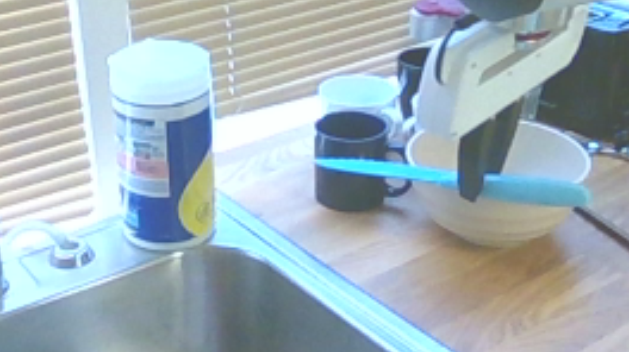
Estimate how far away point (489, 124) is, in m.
0.770
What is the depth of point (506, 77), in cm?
74.2
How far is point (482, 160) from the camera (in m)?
0.787
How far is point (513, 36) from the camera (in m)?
0.719
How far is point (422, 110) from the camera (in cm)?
71.2
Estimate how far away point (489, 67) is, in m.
0.722
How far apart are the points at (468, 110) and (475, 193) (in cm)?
12.1
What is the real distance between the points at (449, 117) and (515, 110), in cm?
12.0
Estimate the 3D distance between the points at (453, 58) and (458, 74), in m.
0.013
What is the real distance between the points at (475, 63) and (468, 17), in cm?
3.4
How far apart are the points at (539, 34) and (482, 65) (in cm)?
5.4
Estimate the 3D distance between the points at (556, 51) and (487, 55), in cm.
11.3
